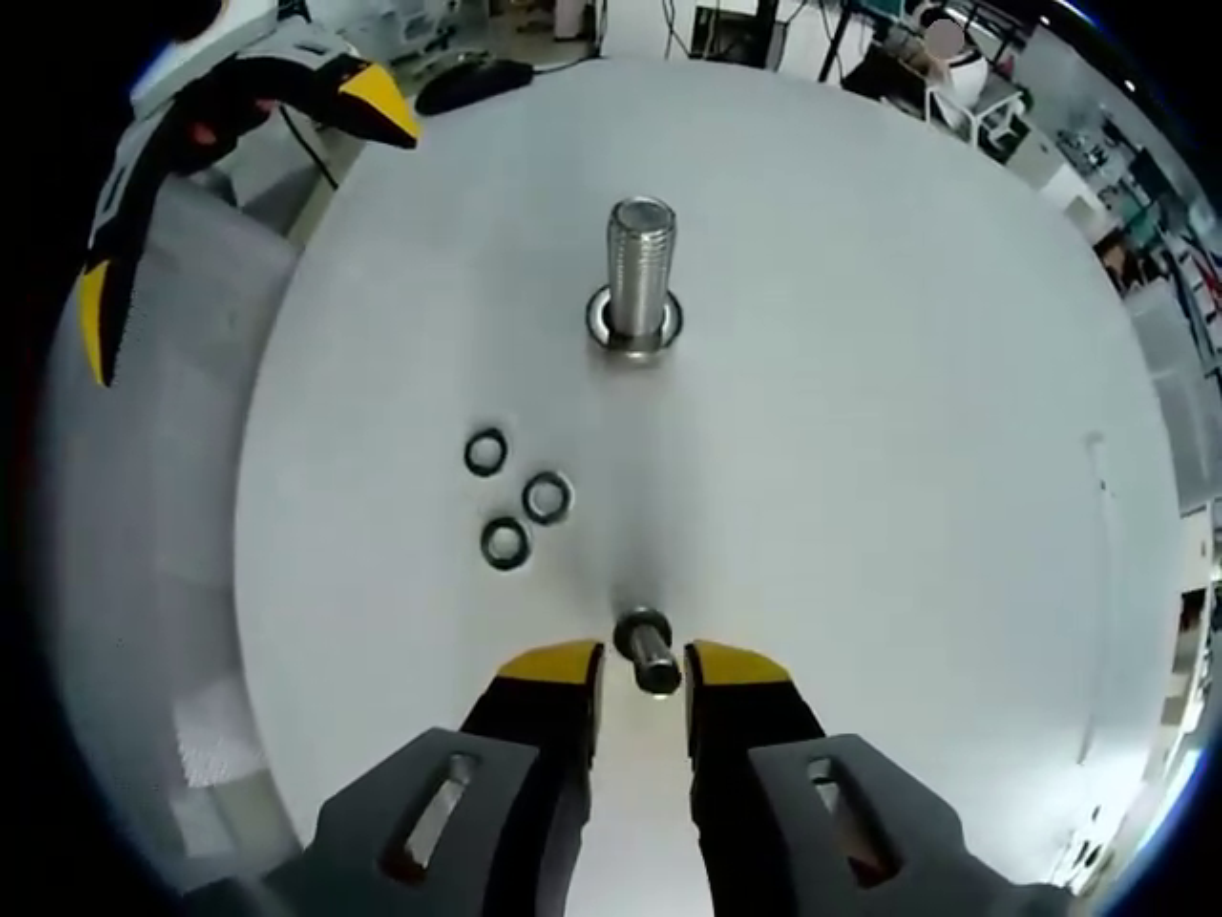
Question: Before the grasp: does the small washer seen at (x=541, y=511) fit within a 0.04 meters grip aperture? Format: JSON
Answer: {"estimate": true}

Question: Work out how far the small washer seen at (x=541, y=511) is from the camera's viewpoint. Use m. A rough figure will do. Format: JSON
Answer: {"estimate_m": 0.14}

